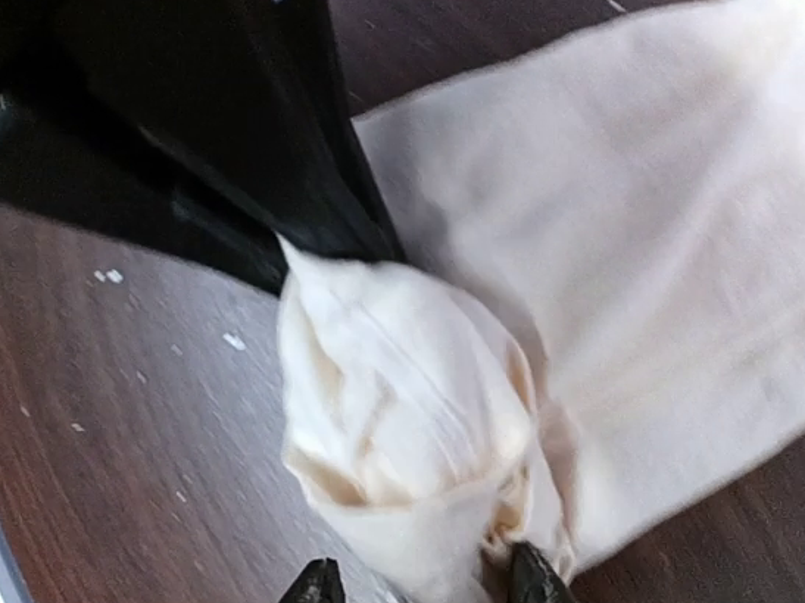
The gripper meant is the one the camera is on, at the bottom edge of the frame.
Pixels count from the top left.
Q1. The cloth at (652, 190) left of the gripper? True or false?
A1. False.

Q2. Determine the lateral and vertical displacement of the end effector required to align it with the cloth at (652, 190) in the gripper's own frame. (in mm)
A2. Move the gripper 51 mm to the right and 72 mm up.

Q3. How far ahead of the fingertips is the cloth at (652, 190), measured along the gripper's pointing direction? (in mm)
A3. 42 mm more.

